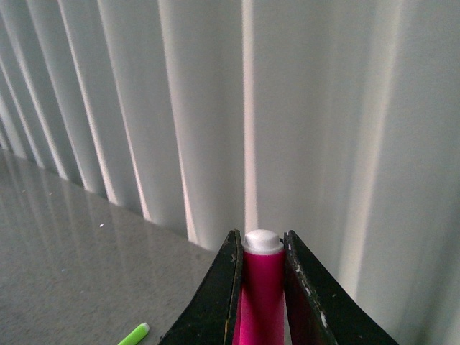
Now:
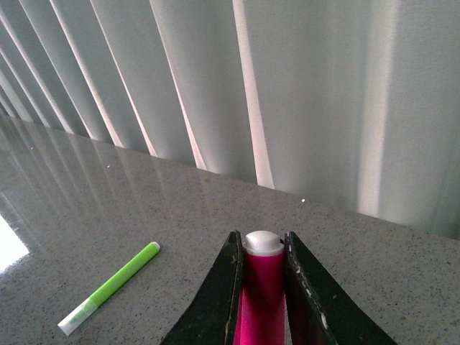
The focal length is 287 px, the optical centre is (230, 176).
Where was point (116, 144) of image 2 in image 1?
[110, 200]
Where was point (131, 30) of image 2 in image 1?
[147, 114]
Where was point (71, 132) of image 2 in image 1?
[65, 178]
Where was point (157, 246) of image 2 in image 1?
[146, 328]
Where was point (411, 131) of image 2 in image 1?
[385, 253]
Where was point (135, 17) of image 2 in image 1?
[153, 105]
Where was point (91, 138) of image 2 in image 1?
[86, 188]
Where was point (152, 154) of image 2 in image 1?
[145, 217]
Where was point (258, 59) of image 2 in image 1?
[260, 169]
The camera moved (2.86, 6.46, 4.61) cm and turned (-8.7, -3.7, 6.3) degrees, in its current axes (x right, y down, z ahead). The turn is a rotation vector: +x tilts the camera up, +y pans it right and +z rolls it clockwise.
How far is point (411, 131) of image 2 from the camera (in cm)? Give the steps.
Match in image 1: (385, 253)
Lens distortion: small
Without the rotation = (385, 253) rotated by (8.7, 3.7, -6.3) degrees = (411, 191)
Parallax in y = 191 - 131 = 60 px
Pixels from centre = 191 - 176 = 15 px
Depth = (focal length * move down - pixels from centre * move ahead) / parallax = (287 * 6.46 - 15 * 4.61) / 60 = (1854.02 - 69.15) / 60 = 1784.87 / 60 = 29.7 cm
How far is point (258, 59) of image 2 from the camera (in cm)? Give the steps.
Match in image 1: (260, 169)
Lens distortion: small
Without the rotation = (260, 169) rotated by (8.7, 3.7, -6.3) degrees = (276, 120)
Parallax in y = 120 - 59 = 61 px
Pixels from centre = 120 - 176 = -56 px
Depth = (focal length * move down - pixels from centre * move ahead) / parallax = (287 * 6.46 - (-56) * 4.61) / 61 = (1854.02 - (-258.16)) / 61 = 2112.18 / 61 = 34.6 cm
